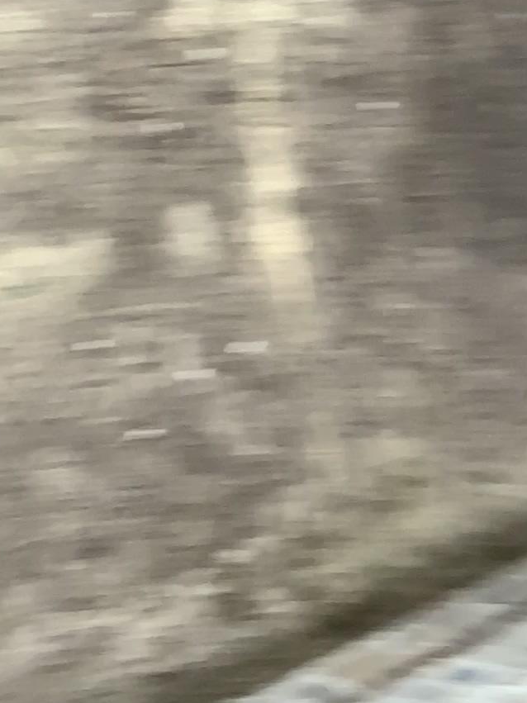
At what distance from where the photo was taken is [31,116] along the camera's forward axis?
263 cm

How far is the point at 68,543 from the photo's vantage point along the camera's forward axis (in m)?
2.73

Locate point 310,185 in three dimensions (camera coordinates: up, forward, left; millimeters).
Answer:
(402, 3198, -114)

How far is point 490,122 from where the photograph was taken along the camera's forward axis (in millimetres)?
3700

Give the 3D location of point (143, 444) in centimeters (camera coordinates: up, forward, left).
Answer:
(-20, 286, 25)

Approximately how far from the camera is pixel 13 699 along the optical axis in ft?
8.67

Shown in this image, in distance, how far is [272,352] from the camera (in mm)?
3121

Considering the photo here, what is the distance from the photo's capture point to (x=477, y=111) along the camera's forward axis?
3.66 metres

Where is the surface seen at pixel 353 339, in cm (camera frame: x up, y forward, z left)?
(3, 331, -22)

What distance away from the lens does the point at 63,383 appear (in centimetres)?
271

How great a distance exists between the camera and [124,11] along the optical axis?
2.79 m

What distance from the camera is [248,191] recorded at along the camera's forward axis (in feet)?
10.0
